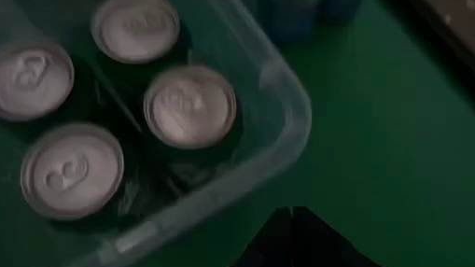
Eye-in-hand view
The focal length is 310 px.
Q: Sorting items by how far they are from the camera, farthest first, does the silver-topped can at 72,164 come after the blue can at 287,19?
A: yes
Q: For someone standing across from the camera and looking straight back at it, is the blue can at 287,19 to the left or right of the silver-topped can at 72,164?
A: left
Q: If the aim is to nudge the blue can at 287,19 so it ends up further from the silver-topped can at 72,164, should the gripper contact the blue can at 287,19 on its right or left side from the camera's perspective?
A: left
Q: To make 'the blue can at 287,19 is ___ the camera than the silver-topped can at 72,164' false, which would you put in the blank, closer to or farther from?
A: closer to
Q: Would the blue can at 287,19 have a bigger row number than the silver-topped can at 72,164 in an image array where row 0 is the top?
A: no
